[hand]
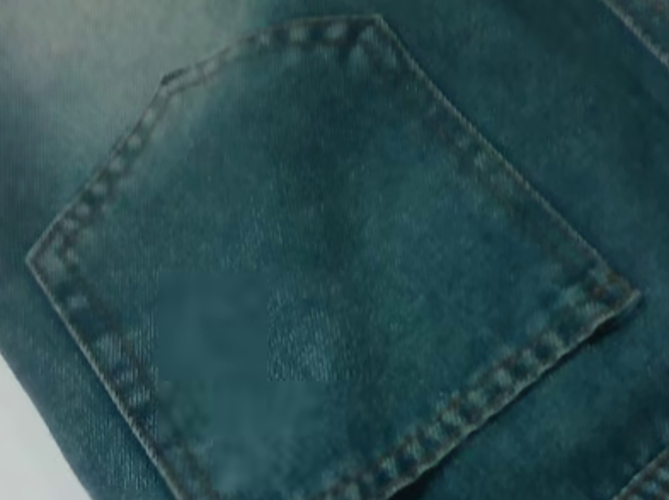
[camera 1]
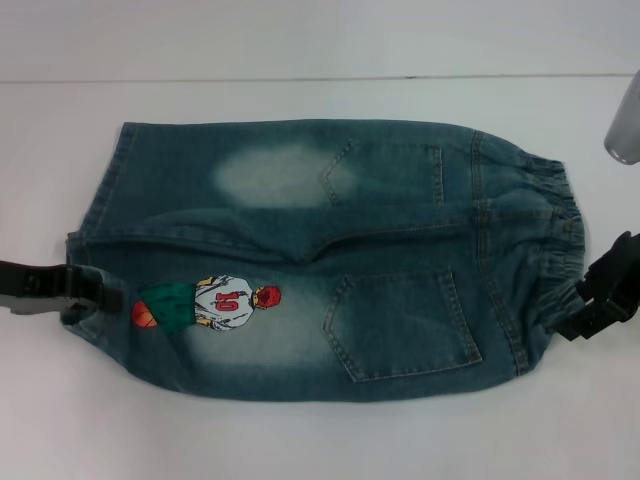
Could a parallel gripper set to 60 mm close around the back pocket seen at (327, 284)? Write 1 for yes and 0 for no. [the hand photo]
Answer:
0
